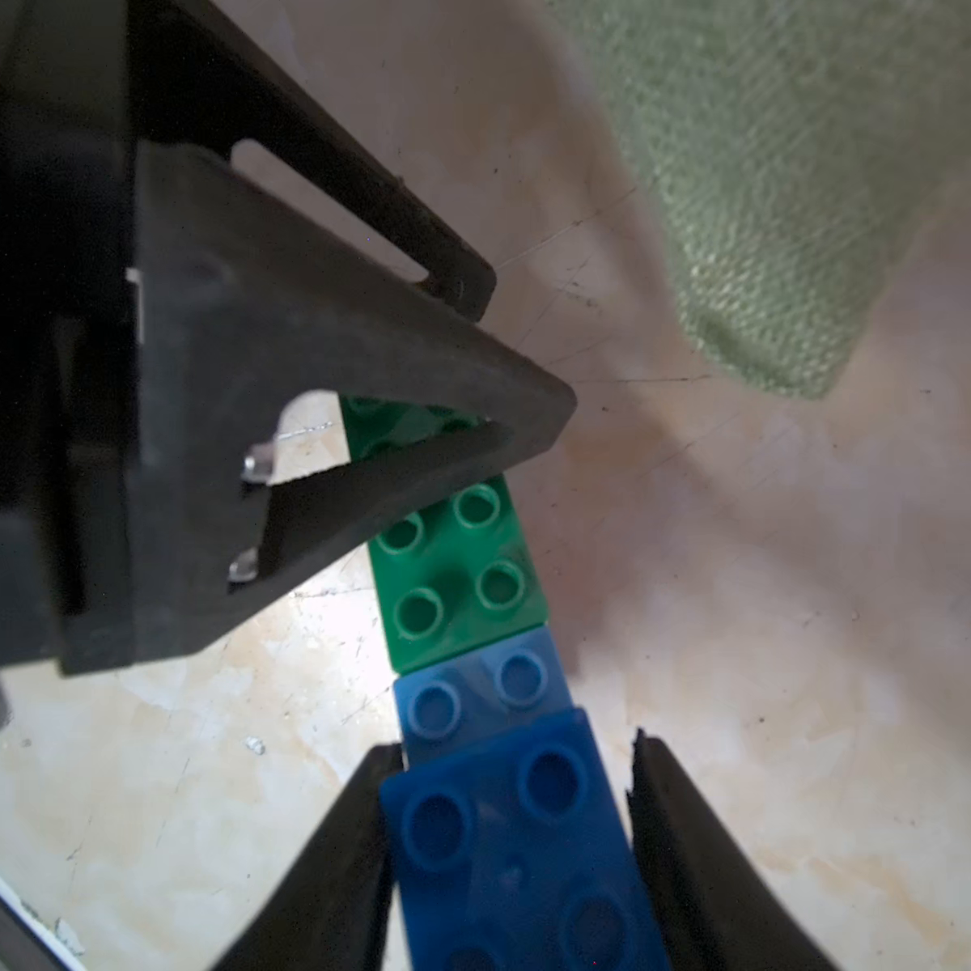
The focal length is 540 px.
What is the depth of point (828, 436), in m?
0.173
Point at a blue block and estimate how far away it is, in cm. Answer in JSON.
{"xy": [514, 861], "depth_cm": 7.9}
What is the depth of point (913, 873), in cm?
18.0
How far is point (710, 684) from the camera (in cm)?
18.1
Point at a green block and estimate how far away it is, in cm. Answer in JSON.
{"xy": [460, 595], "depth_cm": 10.8}
